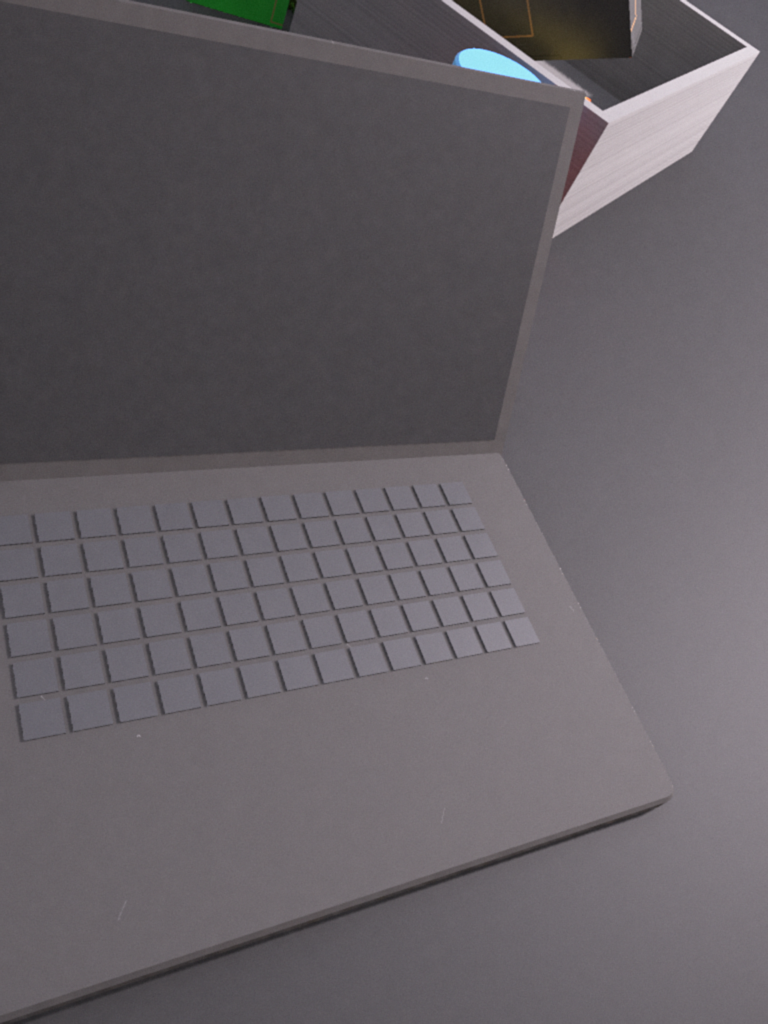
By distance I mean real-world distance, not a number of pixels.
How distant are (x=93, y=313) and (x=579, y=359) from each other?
1.306ft

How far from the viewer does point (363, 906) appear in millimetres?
373

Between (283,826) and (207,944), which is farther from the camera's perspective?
(283,826)

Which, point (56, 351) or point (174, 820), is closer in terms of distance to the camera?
point (174, 820)

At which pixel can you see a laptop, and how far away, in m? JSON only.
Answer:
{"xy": [271, 492], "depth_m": 0.475}

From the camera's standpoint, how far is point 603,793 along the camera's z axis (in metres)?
0.435

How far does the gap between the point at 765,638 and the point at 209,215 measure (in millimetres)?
424

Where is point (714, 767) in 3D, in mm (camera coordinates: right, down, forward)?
(183, 142, 486)

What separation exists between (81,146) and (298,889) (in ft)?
1.057

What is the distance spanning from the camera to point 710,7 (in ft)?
4.673

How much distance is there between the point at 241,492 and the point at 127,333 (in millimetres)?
102

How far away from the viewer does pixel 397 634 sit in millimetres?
448

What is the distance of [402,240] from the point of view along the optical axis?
0.460m

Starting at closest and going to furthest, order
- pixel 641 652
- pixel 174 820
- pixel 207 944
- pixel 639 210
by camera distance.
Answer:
1. pixel 207 944
2. pixel 174 820
3. pixel 641 652
4. pixel 639 210

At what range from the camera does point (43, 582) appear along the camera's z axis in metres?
0.396

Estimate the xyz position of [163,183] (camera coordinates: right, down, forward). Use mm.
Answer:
(-99, -147, 392)

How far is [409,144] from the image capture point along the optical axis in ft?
1.436

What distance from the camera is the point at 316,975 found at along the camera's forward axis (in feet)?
1.149
